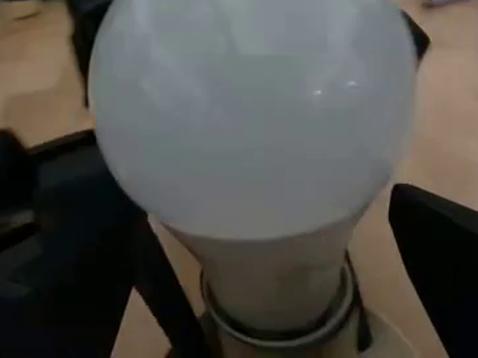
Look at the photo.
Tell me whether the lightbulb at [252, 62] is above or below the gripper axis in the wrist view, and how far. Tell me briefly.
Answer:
It's 4.3 cm up.
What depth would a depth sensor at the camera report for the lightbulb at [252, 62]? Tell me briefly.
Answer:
That's 5.9 cm.
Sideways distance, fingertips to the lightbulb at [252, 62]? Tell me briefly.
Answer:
0.7 cm left to line up with the lightbulb at [252, 62].
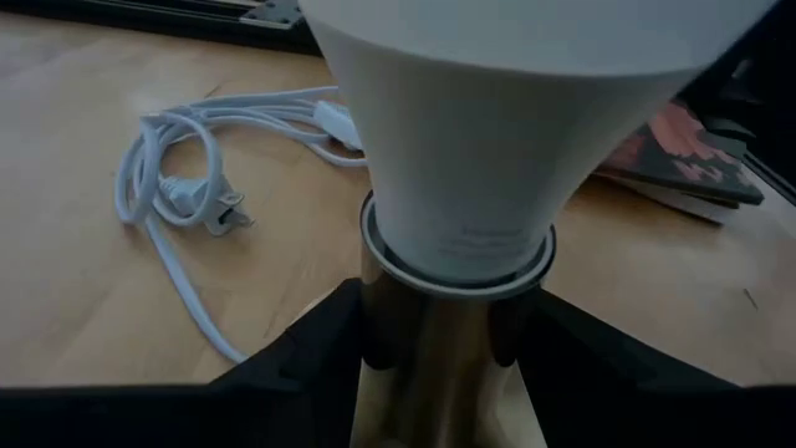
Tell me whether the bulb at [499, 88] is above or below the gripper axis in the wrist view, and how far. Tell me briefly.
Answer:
It's 5.5 cm up.
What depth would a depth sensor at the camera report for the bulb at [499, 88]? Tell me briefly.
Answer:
That's 4.3 cm.
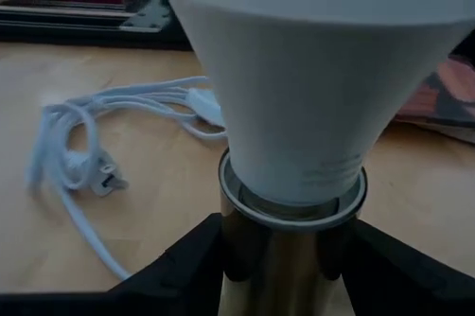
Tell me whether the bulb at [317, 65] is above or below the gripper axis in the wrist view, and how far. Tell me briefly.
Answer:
It's 5.5 cm up.
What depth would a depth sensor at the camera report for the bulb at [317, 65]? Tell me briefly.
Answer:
That's 4.4 cm.
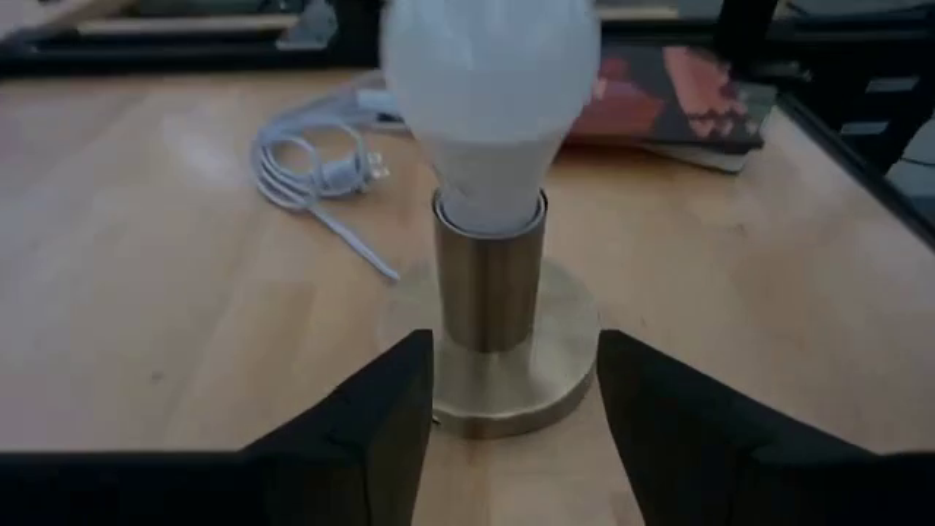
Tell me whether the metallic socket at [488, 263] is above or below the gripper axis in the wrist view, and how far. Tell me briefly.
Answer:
It's 0.1 cm up.
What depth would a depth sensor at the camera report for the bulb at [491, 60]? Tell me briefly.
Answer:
That's 11.3 cm.
